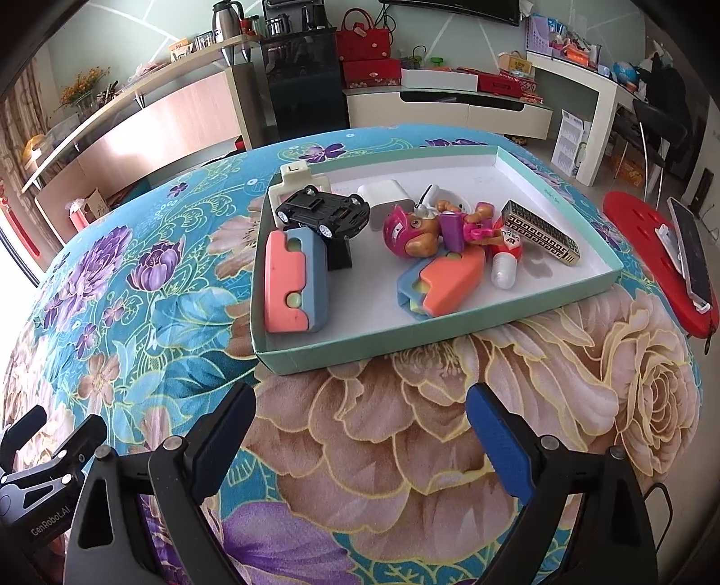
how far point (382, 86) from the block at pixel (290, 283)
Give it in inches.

58.2 inches.

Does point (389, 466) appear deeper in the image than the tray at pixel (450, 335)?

No.

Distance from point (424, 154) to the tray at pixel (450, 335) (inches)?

9.4 inches.

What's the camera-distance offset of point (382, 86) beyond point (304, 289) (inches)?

36.1 inches.

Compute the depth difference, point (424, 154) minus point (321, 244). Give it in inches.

4.3 inches.

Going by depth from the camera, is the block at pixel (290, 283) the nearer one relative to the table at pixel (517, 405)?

No.

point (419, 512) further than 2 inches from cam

Yes.

